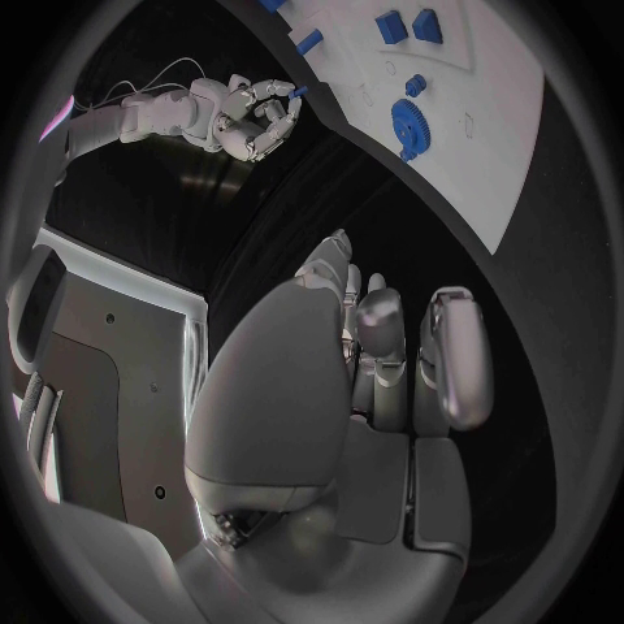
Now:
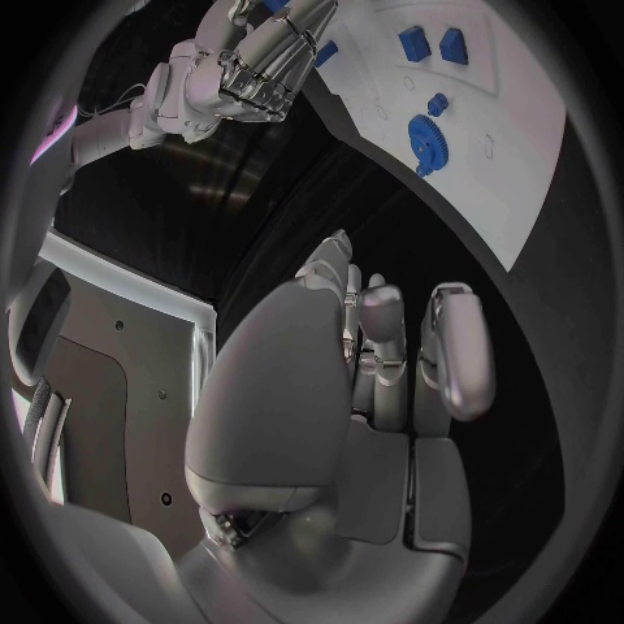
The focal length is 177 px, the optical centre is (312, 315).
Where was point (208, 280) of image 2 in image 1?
[199, 271]
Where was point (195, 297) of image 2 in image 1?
[186, 288]
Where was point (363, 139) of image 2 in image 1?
[351, 127]
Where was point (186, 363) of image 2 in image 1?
[178, 355]
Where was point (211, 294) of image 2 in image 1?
[202, 285]
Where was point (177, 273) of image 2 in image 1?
[168, 265]
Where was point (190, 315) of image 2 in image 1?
[181, 307]
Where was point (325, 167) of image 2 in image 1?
[316, 156]
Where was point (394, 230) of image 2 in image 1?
[383, 218]
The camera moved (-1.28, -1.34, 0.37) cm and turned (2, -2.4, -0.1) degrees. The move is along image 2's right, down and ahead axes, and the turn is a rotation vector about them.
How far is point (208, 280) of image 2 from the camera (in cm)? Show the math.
Same point in image 1: (199, 271)
Lens distortion: too large to triangulate
Depth: about 131.9 cm
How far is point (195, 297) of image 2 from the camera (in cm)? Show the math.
Same point in image 1: (186, 288)
Lens distortion: too large to triangulate
Depth: about 136.4 cm
